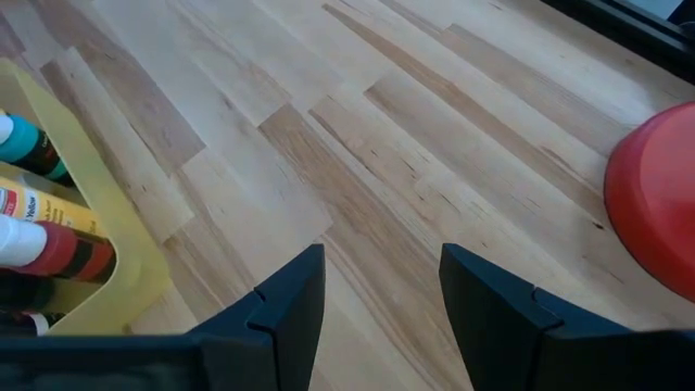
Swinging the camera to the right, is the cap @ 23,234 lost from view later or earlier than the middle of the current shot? earlier
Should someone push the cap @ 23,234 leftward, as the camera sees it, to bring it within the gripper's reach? no
